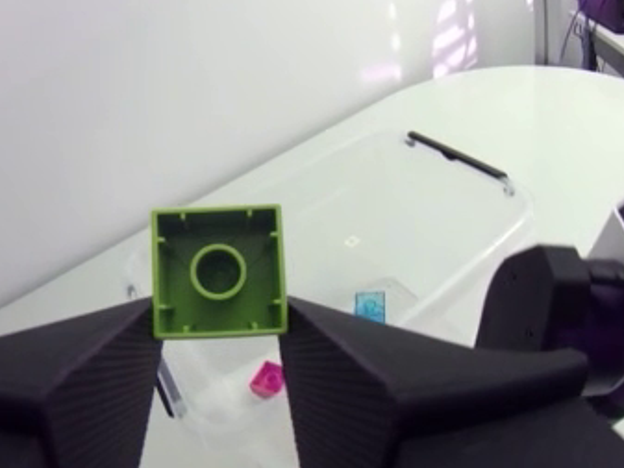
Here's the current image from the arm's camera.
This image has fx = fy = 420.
I need to know: is the surface at (280,302) nearer the camera than the surface at (237,191) is? yes
Assess if the lime brick seen at (221,270) is at a larger distance from the camera than the surface at (158,141). no
Camera-to-surface at (126,272) range? Reply in plain English. Relative to the camera, the surface at (126,272) sits at a depth of 11.6 in.
Give the depth of the surface at (480,393) relative to the camera. Reply in plain English. From the viewpoint of this photo, the surface at (480,393) is 1.9 in away.
What is the distance between the camera and the surface at (184,171)? Reply in plain English. The surface at (184,171) has a depth from the camera of 25.7 in.
